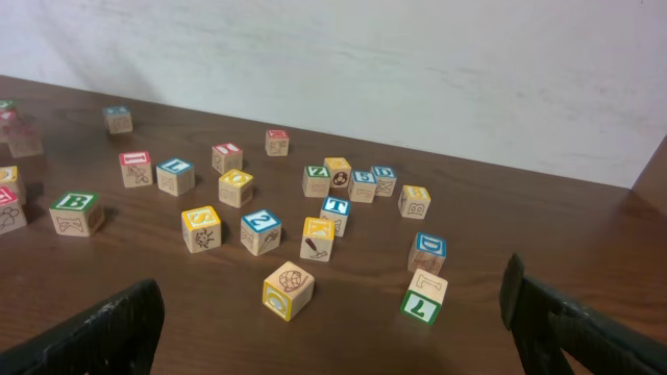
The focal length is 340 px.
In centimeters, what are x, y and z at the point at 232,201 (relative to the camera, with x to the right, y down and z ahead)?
(-11.2, 1.8, 39.0)

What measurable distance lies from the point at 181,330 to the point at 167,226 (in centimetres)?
12.8

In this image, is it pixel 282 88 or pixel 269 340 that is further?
pixel 282 88

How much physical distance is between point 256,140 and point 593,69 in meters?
0.553

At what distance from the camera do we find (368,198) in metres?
0.445

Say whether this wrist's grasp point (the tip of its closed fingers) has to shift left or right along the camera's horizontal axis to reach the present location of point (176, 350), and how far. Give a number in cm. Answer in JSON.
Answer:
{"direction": "left", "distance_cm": 11.1}

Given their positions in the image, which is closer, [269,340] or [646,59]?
[269,340]

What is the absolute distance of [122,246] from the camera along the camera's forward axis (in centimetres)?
31.5

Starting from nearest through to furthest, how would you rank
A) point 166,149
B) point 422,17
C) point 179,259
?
point 179,259, point 166,149, point 422,17

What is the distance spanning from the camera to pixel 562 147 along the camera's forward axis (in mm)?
606

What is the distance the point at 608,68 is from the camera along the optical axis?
0.535 m

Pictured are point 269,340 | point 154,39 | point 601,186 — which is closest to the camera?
point 269,340

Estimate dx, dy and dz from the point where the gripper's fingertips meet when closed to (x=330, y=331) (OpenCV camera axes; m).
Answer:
(0.001, 0.085, 0.182)

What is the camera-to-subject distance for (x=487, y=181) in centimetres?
56.4

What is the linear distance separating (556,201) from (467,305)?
13.23 inches

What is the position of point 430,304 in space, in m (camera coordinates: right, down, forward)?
(0.086, 0.101, 0.287)

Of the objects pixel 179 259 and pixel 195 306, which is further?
pixel 179 259

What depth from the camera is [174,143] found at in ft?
1.633

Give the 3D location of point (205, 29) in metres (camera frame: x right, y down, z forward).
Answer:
(-0.201, -0.252, 0.542)

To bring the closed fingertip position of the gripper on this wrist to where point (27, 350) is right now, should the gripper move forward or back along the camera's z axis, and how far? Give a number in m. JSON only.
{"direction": "back", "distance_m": 0.037}

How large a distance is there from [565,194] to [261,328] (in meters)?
0.559

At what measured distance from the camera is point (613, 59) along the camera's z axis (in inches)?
20.79

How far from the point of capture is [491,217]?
47.3cm

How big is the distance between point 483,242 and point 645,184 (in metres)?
0.436

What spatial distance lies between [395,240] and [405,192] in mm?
69

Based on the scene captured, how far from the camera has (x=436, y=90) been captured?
570 mm

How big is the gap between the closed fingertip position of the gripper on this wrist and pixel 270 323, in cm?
20.1
